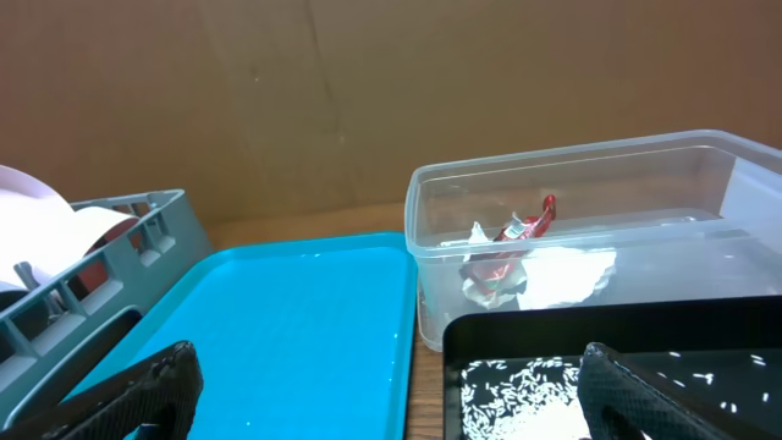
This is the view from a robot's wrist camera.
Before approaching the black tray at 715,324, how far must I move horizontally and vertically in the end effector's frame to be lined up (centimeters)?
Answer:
right by 23.1; down by 11.2
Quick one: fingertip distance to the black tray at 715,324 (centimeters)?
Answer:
29.8
